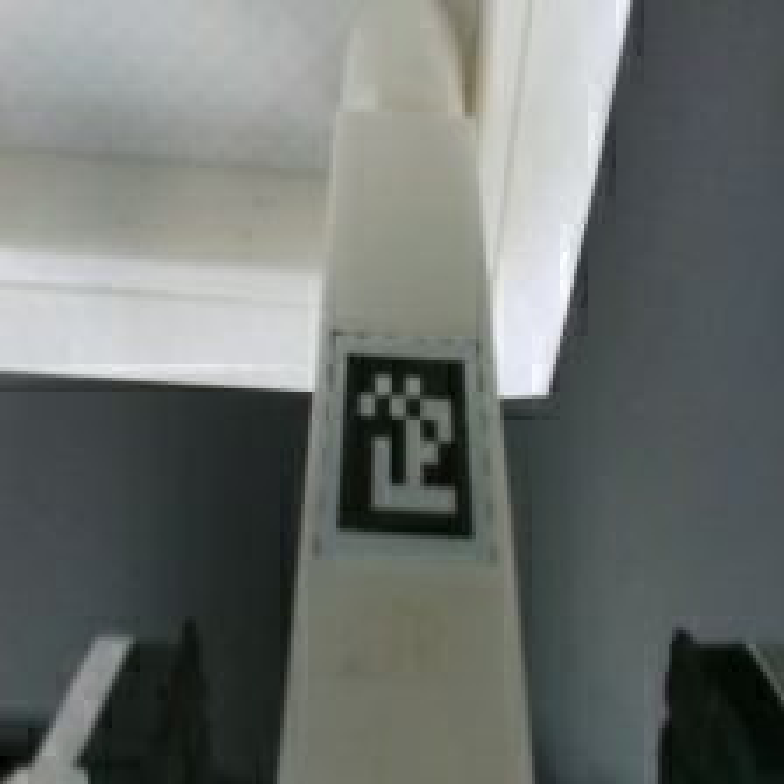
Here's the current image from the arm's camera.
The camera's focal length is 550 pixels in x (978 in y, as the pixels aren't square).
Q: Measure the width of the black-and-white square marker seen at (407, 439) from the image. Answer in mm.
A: 24 millimetres
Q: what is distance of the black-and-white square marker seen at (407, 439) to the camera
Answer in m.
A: Somewhere near 0.089 metres.
